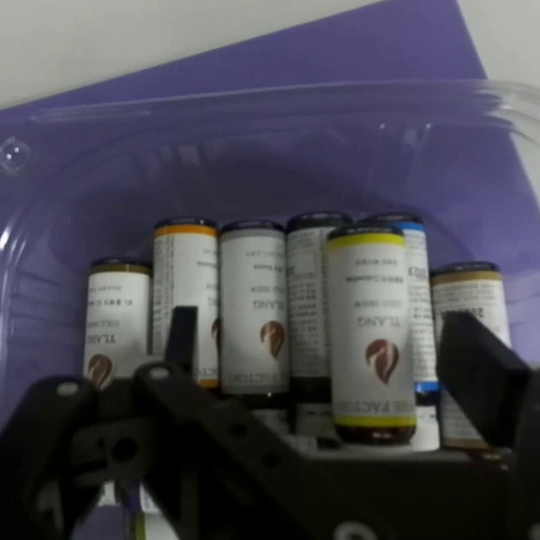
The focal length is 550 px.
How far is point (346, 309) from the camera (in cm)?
16.4
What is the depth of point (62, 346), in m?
0.214
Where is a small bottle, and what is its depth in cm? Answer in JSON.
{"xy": [373, 373], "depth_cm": 15.7}
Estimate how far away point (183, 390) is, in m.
0.114
